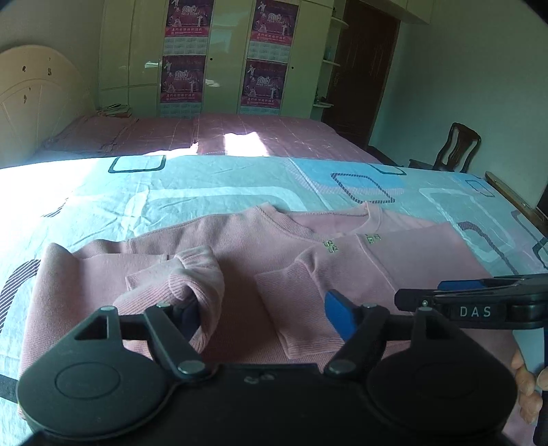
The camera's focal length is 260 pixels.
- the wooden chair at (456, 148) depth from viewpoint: 195.8 centimeters
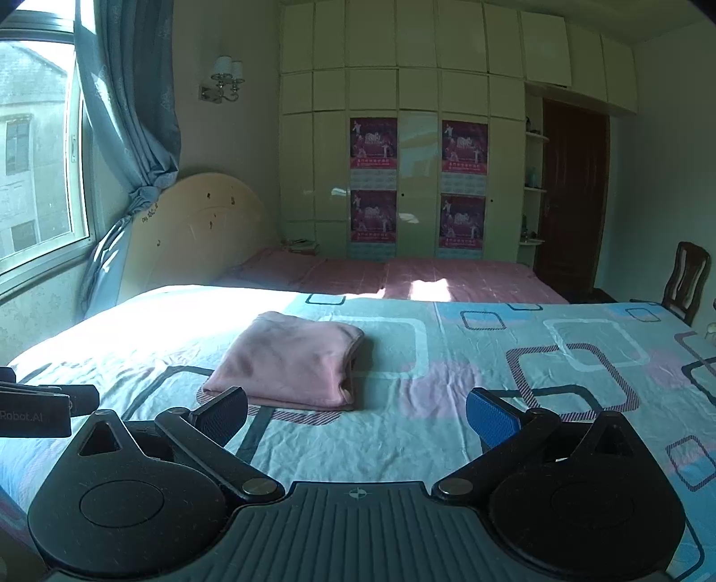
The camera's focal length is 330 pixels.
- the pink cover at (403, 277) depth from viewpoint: 187.4 centimeters
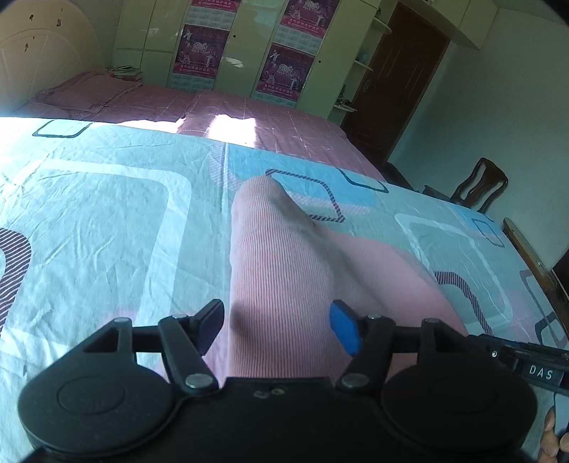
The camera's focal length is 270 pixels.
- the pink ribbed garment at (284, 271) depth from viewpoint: 16.3 centimeters
